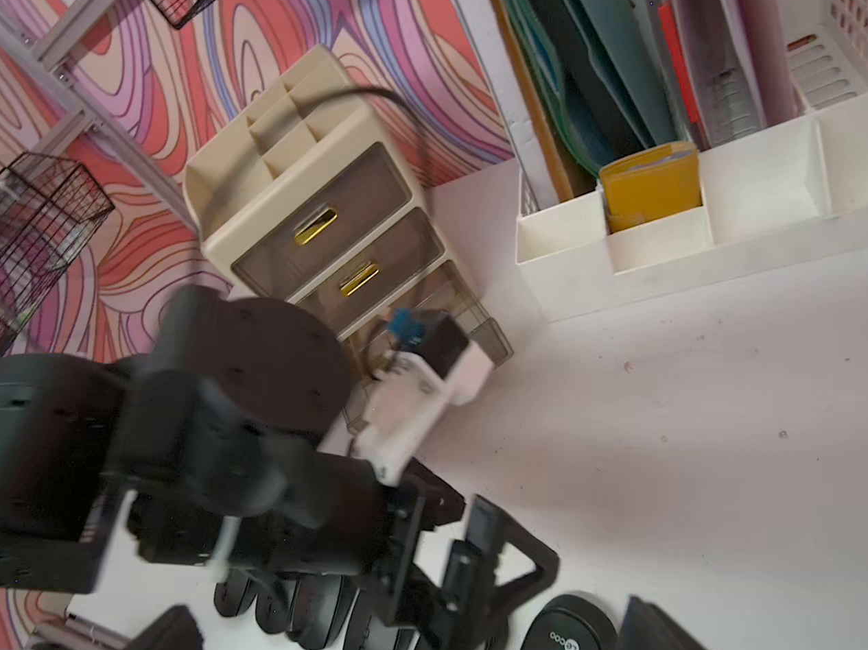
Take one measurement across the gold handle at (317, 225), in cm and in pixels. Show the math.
Real size ≈ 5.1 cm
Edge pixels: (296, 243), (335, 211)
Size in pixels = √((335 − 296)² + (243 − 211)²) = 50 px
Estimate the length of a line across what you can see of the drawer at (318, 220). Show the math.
Real size ≈ 6.0 cm
Edge pixels: (304, 204), (344, 251)
Size in pixels = √((344 − 304)² + (251 − 204)²) = 62 px
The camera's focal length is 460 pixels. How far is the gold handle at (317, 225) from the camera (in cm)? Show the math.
Distance = focal length × real size / size in pixels = 460 × 5.1 / 50 = 46.9 cm
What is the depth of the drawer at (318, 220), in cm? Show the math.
Distance = focal length × real size / size in pixels = 460 × 6.0 / 62 = 44.5 cm
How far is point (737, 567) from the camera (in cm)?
32.2
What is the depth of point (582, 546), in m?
0.38
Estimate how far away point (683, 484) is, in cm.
36.6
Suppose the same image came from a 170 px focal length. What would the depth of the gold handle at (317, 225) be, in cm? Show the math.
Distance = focal length × real size / size in pixels = 170 × 5.1 / 50 = 17.3 cm
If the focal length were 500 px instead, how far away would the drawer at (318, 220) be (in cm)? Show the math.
Distance = focal length × real size / size in pixels = 500 × 6.0 / 62 = 48.4 cm
